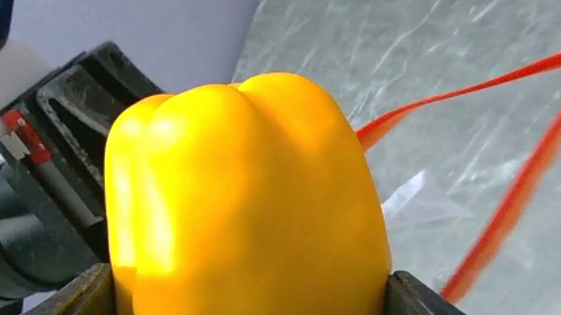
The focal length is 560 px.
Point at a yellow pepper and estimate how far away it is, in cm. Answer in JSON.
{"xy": [251, 254], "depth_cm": 12.2}
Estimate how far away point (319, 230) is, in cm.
12.9
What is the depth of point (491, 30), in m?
0.443
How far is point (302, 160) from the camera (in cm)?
12.8
